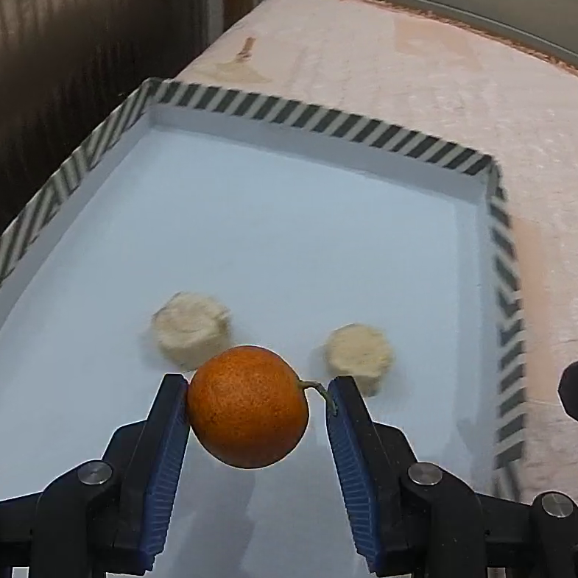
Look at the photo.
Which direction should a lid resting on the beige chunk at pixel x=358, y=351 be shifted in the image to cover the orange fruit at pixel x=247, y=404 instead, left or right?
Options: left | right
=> left
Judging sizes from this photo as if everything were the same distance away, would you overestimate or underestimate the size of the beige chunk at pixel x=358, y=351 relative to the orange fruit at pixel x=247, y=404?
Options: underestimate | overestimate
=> underestimate
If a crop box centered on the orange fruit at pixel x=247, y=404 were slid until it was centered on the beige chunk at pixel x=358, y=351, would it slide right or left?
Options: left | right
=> right
